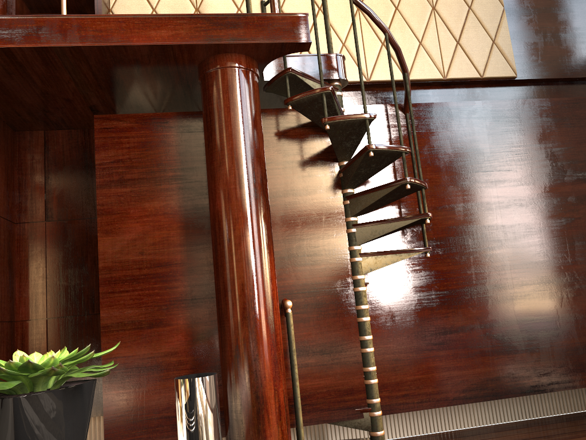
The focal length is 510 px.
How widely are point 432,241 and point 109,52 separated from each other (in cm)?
202

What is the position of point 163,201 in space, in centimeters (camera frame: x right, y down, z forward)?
(-71, -10, 280)

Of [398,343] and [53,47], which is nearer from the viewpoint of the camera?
[53,47]

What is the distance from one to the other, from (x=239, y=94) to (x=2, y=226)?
5.40 ft

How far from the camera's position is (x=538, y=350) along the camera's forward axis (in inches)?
116

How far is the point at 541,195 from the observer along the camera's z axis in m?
3.14

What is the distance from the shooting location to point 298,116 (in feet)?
9.87

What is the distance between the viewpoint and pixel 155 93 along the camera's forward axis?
296cm

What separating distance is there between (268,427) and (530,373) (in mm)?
1600

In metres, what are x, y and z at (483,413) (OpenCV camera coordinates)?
(1.28, 1.30, 3.42)

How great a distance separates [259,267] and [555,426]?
89.0 inches

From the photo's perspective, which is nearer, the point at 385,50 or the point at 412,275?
the point at 412,275

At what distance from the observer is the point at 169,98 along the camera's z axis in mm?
3046

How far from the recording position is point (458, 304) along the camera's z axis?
2930 mm

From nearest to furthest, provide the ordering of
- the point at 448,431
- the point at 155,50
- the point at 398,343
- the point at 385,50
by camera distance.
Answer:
the point at 155,50, the point at 398,343, the point at 448,431, the point at 385,50

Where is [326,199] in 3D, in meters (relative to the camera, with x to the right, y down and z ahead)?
(0.19, -0.12, 2.94)

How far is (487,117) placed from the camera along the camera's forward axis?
3188 millimetres

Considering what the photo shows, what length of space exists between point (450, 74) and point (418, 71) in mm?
254

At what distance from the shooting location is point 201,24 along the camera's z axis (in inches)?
98.7

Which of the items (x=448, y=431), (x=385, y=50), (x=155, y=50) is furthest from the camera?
(x=385, y=50)

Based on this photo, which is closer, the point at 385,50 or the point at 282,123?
the point at 282,123

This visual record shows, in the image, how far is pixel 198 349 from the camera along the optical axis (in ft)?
8.79

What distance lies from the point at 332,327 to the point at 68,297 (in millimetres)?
1655
